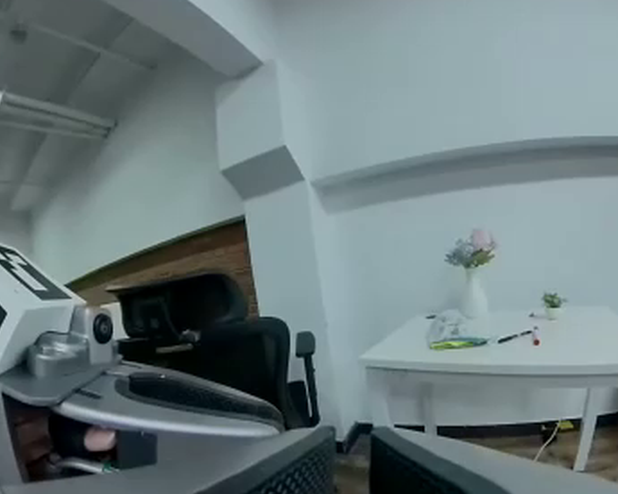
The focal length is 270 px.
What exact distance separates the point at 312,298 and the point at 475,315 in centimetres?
74.6

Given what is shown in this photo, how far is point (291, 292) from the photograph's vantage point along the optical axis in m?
1.36

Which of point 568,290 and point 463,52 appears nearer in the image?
point 568,290

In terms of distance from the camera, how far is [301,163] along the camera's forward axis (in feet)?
4.30

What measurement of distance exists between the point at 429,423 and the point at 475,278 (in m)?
0.82

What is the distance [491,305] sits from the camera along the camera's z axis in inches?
42.43

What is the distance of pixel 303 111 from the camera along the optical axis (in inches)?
54.65

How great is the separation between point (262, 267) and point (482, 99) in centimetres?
133.4

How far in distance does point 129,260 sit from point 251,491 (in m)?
2.77

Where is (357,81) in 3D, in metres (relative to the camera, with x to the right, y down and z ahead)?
(0.215, -0.829, 1.263)

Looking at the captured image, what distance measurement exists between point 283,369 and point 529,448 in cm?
127.6

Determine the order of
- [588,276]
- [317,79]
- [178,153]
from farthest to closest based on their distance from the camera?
[178,153] > [317,79] > [588,276]

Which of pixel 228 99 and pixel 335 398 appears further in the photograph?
pixel 228 99

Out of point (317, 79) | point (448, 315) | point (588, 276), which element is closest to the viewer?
point (448, 315)

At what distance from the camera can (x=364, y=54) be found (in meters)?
1.25

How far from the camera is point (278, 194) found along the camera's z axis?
1.41 metres

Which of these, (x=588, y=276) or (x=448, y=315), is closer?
(x=448, y=315)

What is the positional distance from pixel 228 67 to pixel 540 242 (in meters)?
1.75

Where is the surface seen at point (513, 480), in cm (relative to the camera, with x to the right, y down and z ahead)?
(5.2, 6.0, 4.1)

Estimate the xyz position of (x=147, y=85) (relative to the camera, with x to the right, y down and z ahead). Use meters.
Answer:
(-1.429, -1.446, 2.153)

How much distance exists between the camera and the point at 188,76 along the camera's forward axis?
1.90m

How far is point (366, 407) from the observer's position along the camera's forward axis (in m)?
1.31

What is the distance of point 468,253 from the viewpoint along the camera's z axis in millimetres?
846
